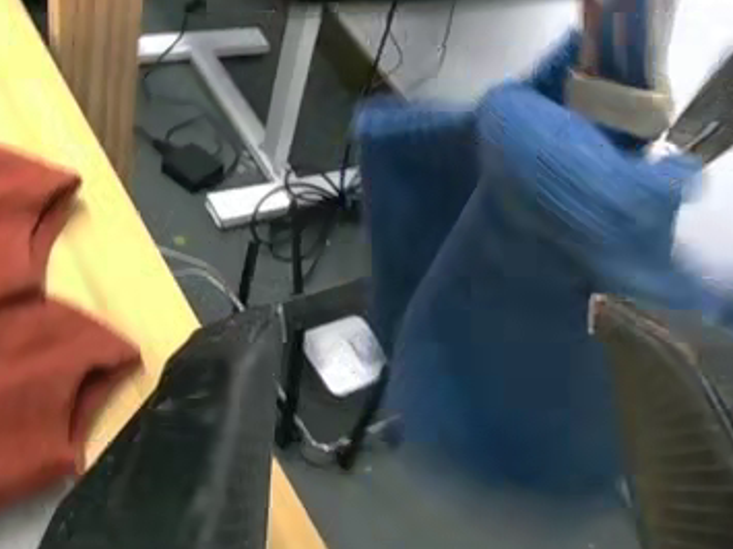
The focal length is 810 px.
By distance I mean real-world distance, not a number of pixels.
Between the point at (91, 223) and the point at (54, 479), how far is it? Answer: ~12.8 cm
Find the depth of the point at (54, 479). Answer: About 26.3 cm.
Which is nearer to the camera, would you say: the point at (69, 21) or the point at (91, 223)? Answer: Closer: the point at (91, 223)
How much distance separates the camera from the point at (133, 331)? Answer: Its depth is about 31.9 cm.
What's the depth of the point at (98, 62) in this frame? Answer: Maybe 45.2 cm.
Checking: how far is the point at (721, 502) from my camera right now? Answer: The point at (721, 502) sits about 6.9 cm away.
Need depth of the point at (52, 273) from the camera. Answer: Looks like 32.9 cm.
